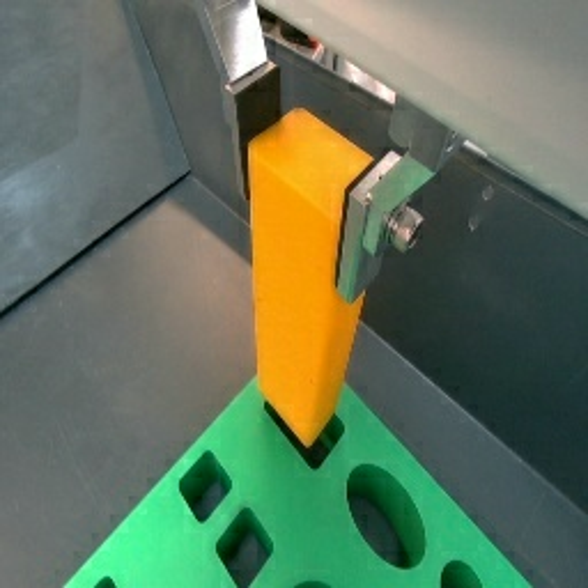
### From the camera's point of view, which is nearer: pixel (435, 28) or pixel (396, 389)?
Pixel (435, 28) is closest.

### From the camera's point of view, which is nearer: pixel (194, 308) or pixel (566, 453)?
Pixel (566, 453) is closest.

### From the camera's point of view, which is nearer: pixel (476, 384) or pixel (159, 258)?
Pixel (476, 384) is closest.

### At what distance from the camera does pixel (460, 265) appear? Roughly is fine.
That's 288 mm.

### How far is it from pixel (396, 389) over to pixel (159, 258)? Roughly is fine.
approx 266 mm

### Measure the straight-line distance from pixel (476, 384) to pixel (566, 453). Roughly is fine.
72 mm

